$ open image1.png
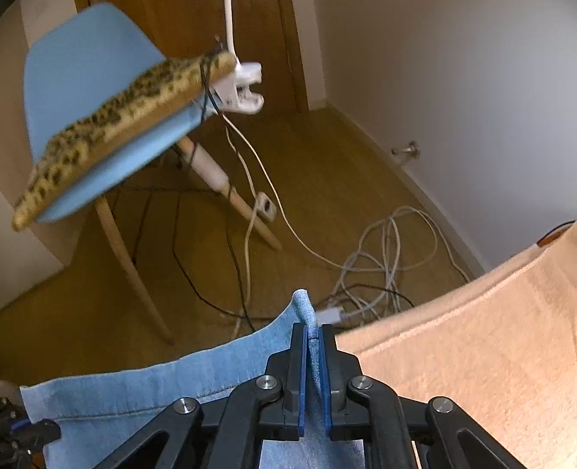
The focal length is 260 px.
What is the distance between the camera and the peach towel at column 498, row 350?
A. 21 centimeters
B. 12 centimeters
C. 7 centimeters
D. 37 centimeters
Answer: B
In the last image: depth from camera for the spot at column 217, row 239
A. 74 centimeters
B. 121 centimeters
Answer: A
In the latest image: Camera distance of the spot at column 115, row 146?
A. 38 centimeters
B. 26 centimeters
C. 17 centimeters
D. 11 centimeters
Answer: B
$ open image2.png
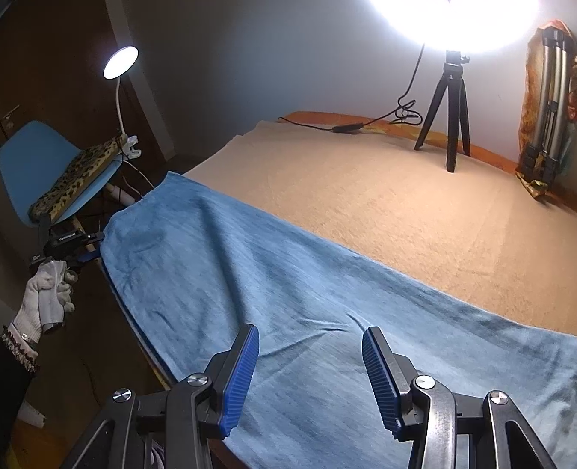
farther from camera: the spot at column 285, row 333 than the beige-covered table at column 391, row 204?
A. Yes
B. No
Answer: B
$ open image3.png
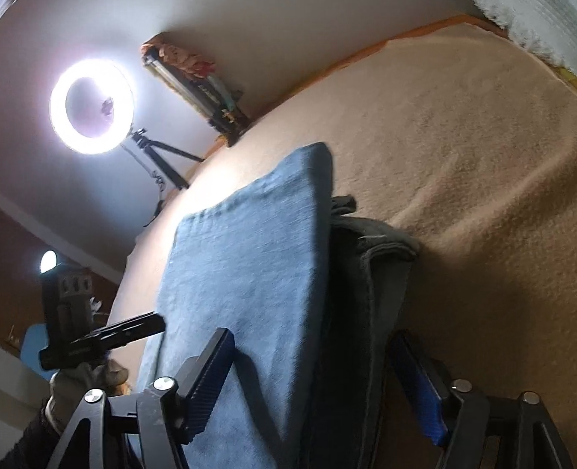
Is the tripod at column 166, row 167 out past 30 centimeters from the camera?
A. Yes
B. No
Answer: A
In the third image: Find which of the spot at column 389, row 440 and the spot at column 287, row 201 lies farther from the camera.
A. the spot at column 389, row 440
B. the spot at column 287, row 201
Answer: B
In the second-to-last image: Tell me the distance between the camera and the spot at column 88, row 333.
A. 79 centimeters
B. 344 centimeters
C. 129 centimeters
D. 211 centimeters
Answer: A
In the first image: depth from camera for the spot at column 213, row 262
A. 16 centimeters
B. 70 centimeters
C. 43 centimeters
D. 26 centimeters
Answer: B
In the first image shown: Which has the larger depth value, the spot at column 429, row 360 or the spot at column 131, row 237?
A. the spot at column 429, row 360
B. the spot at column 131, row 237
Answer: B
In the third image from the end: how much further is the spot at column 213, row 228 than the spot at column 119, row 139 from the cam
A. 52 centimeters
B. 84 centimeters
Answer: A
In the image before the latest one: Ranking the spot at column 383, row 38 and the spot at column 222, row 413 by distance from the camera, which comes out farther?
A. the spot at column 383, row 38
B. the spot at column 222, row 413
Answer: A
